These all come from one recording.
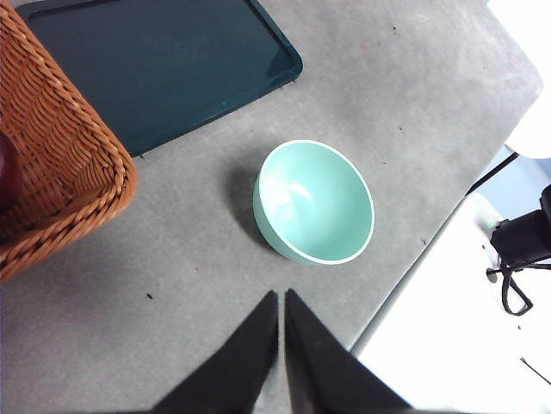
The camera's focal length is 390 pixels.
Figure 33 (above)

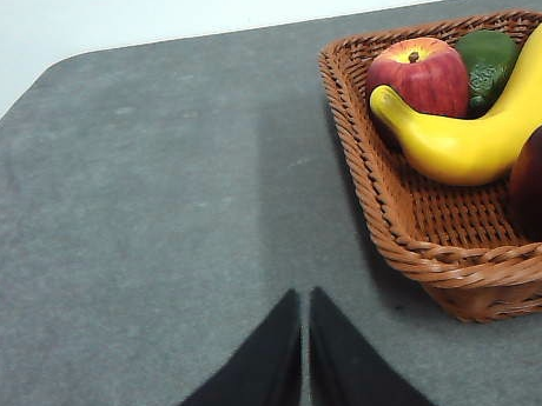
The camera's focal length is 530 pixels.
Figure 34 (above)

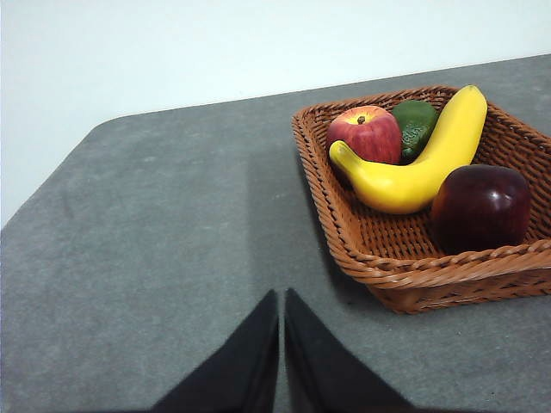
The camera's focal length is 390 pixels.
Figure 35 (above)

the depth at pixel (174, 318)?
The range from the camera to pixel (174, 318) is 0.281 m.
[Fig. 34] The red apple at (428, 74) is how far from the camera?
From the look of it, the red apple at (428, 74) is 0.329 m from the camera.
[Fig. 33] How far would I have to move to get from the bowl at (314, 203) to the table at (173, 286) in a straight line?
A straight line from the bowl at (314, 203) to the table at (173, 286) would be 0.166 m long.
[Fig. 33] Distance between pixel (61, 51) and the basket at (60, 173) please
The distance from pixel (61, 51) to the basket at (60, 173) is 0.124 m.
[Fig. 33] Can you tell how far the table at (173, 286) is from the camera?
The distance from the camera to the table at (173, 286) is 0.318 m.
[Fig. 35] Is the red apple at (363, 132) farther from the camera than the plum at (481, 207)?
Yes
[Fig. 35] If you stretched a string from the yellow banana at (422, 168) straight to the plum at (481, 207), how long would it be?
The distance from the yellow banana at (422, 168) to the plum at (481, 207) is 0.076 m.
